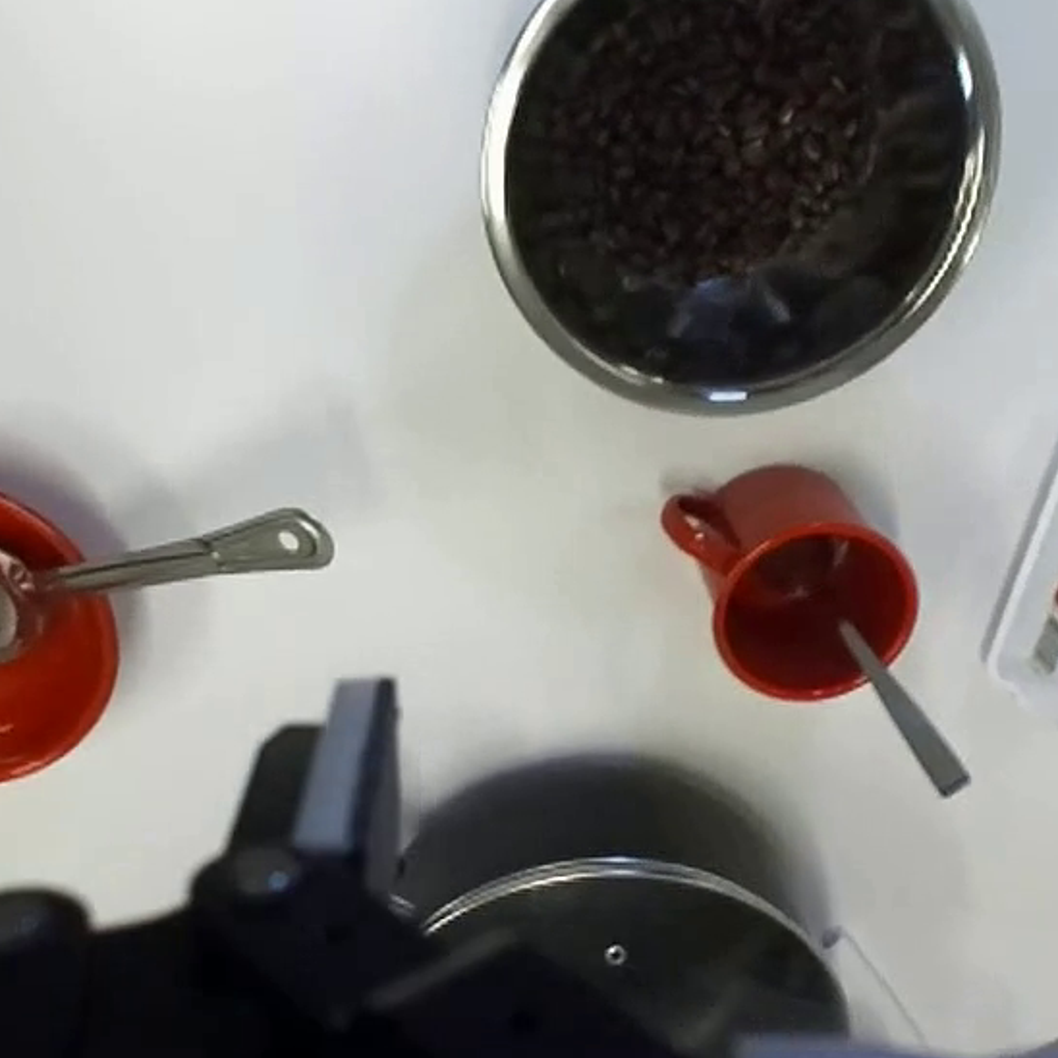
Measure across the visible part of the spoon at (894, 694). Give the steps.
Physical size ≈ 9.4 cm
Edge pixels: (846, 621), (957, 788)
Size in the image = sqrt((957 - 846)^2 + (788 - 621)^2) = 201 px
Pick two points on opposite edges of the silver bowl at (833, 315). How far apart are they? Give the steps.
Physical size ≈ 19.9 cm
Edge pixels: (485, 151), (997, 151)
Size in the image = 997 - 485 = 512 px
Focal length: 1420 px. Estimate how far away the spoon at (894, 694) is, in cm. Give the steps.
Distance = focal length * physical size / size in the image = 1420 * 9.4 / 201 = 66.4 cm
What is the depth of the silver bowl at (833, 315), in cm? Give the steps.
Distance = focal length * physical size / size in the image = 1420 * 19.9 / 512 = 55.2 cm
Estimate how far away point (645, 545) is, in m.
0.705
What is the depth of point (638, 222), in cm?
60.4
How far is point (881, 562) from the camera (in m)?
0.662
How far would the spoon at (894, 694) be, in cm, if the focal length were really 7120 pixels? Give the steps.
Distance = focal length * physical size / size in the image = 7120 * 9.4 / 201 = 333.0 cm
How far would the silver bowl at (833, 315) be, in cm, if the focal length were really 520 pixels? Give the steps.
Distance = focal length * physical size / size in the image = 520 * 19.9 / 512 = 20.2 cm
